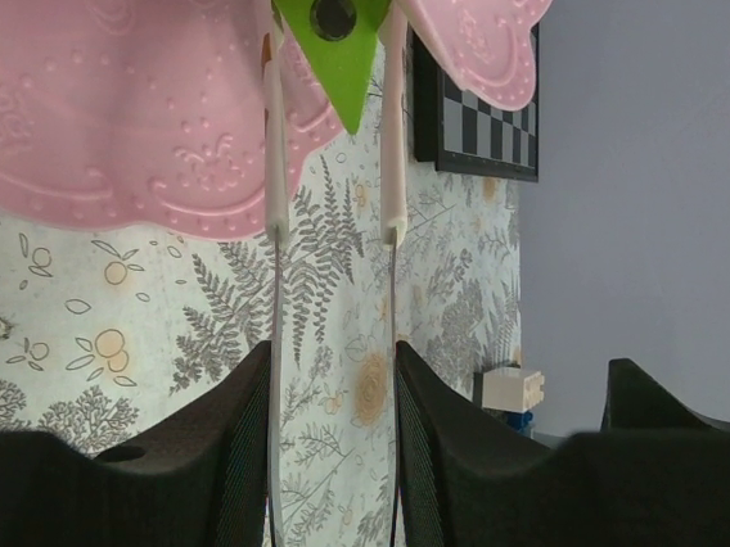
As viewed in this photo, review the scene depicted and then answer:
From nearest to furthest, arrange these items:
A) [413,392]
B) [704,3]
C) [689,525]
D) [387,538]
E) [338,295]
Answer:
[689,525] → [413,392] → [338,295] → [387,538] → [704,3]

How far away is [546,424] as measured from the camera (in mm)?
749

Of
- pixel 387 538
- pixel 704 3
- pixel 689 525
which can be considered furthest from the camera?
pixel 704 3

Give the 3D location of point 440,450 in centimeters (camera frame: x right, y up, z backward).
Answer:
(1.0, -2.5, -7.7)

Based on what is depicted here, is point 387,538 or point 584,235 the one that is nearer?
point 387,538

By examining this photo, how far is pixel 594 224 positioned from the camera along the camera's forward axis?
662 millimetres

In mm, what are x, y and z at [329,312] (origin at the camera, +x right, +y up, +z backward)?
(-20, -22, -306)

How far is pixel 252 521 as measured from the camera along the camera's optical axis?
105mm

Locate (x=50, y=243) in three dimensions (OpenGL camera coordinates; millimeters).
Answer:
(-97, 9, -166)

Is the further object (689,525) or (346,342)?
(346,342)

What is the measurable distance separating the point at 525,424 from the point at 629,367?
26.6 cm

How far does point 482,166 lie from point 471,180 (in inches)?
1.69

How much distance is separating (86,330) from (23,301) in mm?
23

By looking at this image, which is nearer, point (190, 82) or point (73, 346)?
point (73, 346)

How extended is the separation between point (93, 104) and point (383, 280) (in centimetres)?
22.0

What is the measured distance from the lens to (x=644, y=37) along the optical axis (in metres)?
0.60

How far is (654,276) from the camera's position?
64.5cm

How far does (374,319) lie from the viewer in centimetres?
35.2

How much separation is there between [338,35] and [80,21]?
0.265 ft

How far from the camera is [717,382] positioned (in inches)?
25.14

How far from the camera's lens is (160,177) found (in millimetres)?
189

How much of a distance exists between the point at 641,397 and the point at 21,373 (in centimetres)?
33.1

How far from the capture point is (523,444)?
0.08m
